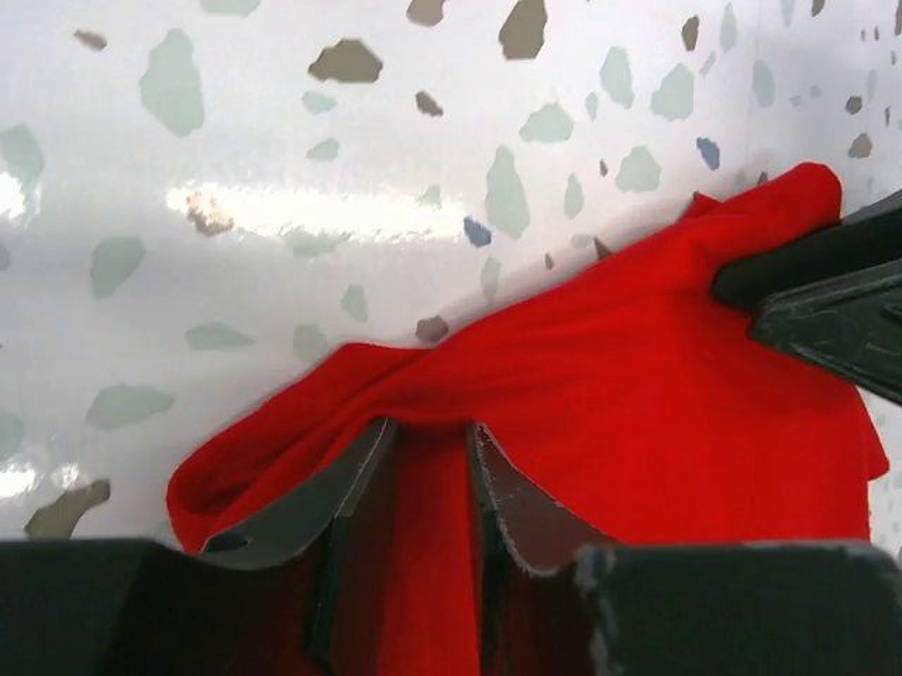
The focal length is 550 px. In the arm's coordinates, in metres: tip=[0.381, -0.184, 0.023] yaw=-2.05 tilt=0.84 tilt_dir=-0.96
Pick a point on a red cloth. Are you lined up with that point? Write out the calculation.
Red cloth: pixel (625, 387)
Where the gripper would land if it went straight down: (426, 431)
Error right in the picture ≈ 0.074 m
Error up in the picture ≈ 0.006 m
Picture right, in the arm's axes = (cos(yaw), sin(yaw)) = (cos(-2.05), sin(-2.05)) = (-0.461, -0.887)
Picture up, in the arm's axes = (-sin(yaw), cos(yaw)) = (0.887, -0.461)
Move = error right × picture right + error up × picture up = 0.074 × (-0.461, -0.887) + 0.006 × (0.887, -0.461) = (-0.029, -0.068) m
Target = tip + move = (0.381, -0.184) + (-0.029, -0.068) = (0.352, -0.252) m
Distance to move = √((-0.029)² + (-0.068)²) = 0.074 m
Lined up (within 0.02 m)? 0.074 ≥ 0.02, so no
